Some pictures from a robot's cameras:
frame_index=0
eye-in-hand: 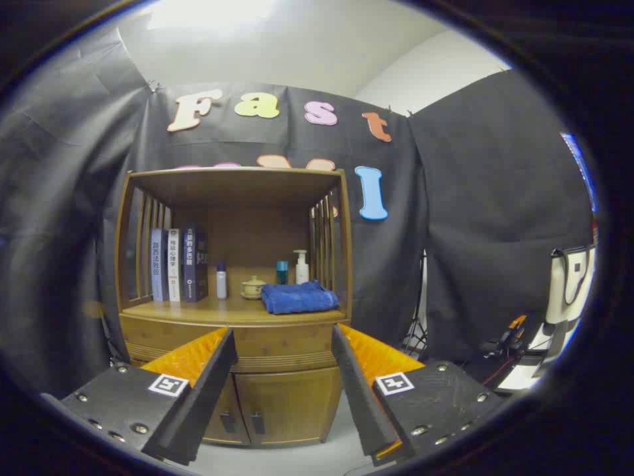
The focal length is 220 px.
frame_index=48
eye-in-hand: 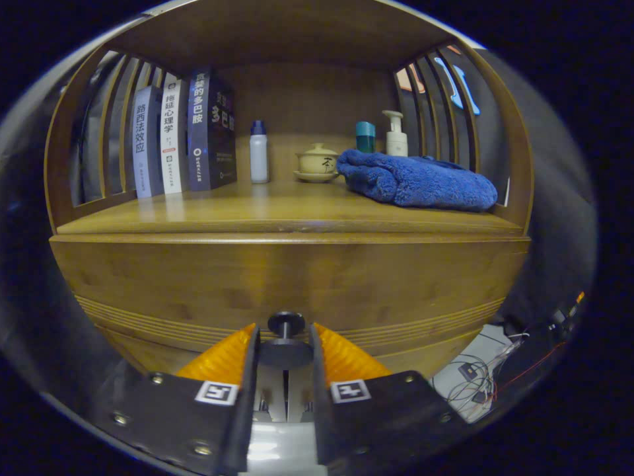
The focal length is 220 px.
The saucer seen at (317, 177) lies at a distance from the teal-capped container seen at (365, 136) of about 140 mm.
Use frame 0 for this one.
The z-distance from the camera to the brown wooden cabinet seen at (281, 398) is 379 mm.
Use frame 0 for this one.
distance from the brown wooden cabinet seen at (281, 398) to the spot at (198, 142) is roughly 1183 mm
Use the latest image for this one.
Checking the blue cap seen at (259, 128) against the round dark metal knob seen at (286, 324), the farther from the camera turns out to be the blue cap.
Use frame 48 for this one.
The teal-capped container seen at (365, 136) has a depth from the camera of 365 mm.
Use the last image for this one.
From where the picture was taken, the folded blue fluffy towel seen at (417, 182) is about 179 mm away.
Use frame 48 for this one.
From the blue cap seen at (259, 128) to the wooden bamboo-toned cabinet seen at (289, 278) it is 341 mm.
